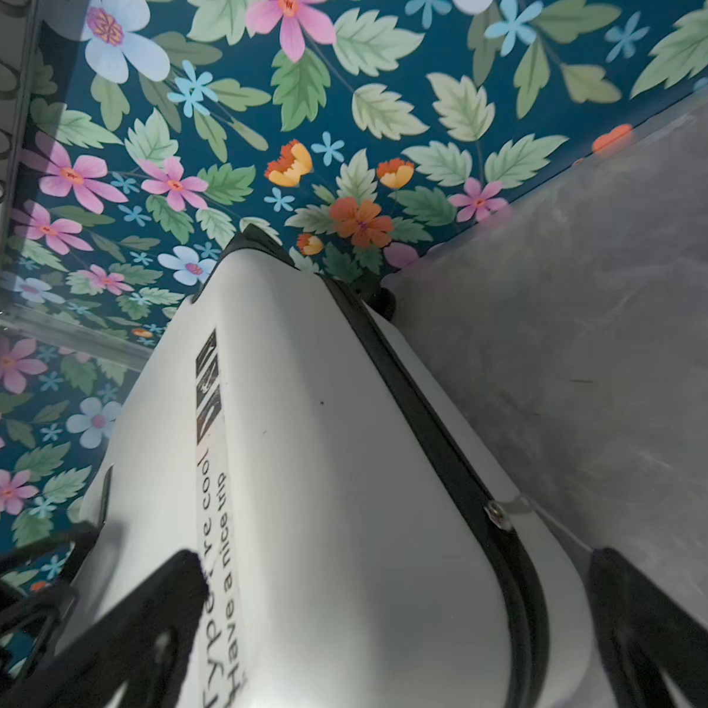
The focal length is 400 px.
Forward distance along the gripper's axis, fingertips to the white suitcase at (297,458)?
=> 7.3 cm.
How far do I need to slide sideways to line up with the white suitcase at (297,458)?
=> Left: 3.9 cm.
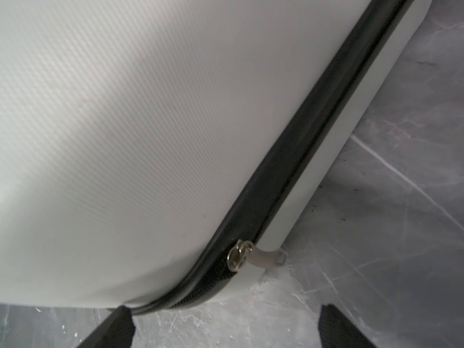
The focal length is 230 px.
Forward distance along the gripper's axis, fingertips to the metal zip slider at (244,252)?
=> 3.1 cm.
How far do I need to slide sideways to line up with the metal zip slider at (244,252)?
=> Right: 1.3 cm.
